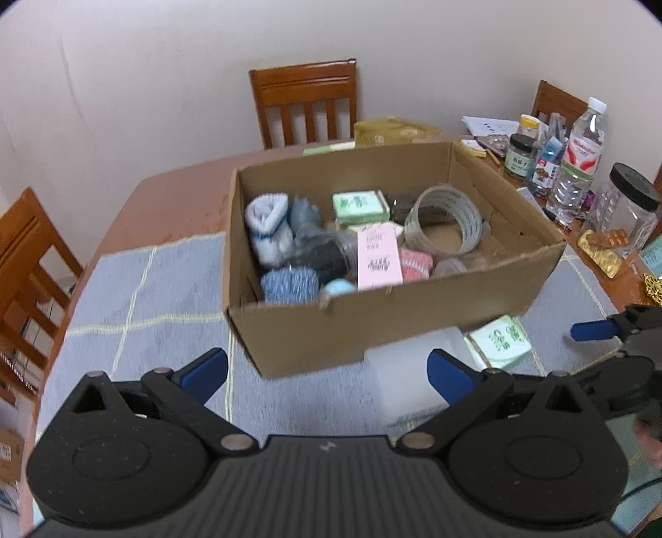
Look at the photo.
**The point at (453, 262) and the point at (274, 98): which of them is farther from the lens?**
the point at (274, 98)

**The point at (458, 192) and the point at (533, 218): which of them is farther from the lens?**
the point at (458, 192)

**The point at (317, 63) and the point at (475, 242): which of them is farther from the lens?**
the point at (317, 63)

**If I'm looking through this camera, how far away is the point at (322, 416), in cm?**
24.2 cm

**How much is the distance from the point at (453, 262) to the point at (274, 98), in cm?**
97.3 cm

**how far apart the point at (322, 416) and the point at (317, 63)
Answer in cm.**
110.7 cm

